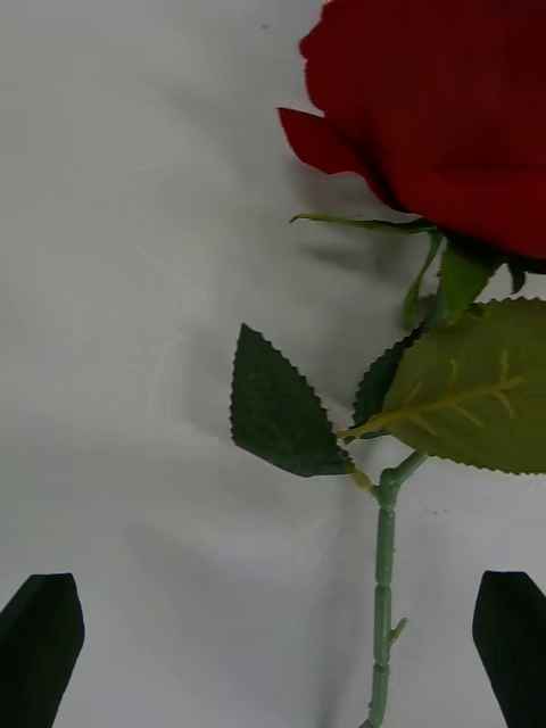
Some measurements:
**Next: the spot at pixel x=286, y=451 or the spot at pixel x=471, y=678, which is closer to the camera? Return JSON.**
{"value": "spot at pixel x=286, y=451"}

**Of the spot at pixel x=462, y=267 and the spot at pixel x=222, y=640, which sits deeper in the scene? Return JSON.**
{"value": "spot at pixel x=222, y=640"}

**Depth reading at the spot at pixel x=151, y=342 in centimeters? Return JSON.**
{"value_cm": 13.5}

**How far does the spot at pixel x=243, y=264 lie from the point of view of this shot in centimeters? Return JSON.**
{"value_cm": 12.9}

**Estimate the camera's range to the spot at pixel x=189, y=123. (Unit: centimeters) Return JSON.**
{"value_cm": 11.6}

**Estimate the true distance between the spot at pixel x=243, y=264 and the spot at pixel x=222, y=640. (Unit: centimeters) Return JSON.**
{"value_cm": 14.9}

